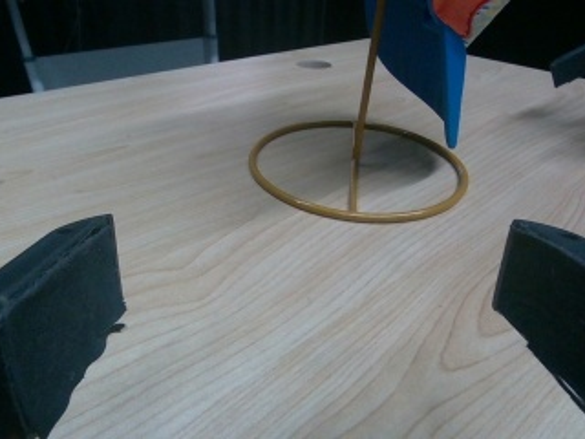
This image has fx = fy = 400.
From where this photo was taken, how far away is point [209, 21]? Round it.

169 cm

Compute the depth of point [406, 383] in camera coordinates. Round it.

15 cm

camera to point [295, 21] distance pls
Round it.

248 cm

